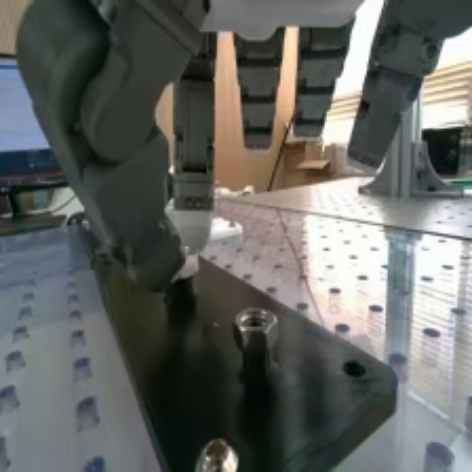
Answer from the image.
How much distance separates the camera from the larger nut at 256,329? 85 mm
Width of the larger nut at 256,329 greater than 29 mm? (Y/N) N
